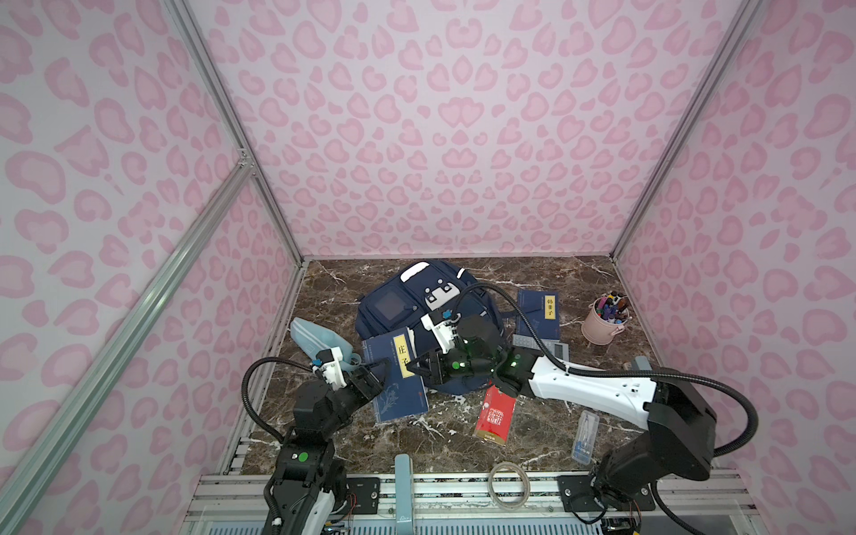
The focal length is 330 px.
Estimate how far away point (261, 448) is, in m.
0.823
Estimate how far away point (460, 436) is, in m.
0.836
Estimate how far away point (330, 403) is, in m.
0.619
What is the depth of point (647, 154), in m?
0.973
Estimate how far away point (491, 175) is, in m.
1.029
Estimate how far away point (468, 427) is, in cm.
85.0
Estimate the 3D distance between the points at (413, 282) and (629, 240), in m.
0.782
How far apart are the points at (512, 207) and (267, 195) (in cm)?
77.9
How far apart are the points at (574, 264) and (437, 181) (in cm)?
58.3
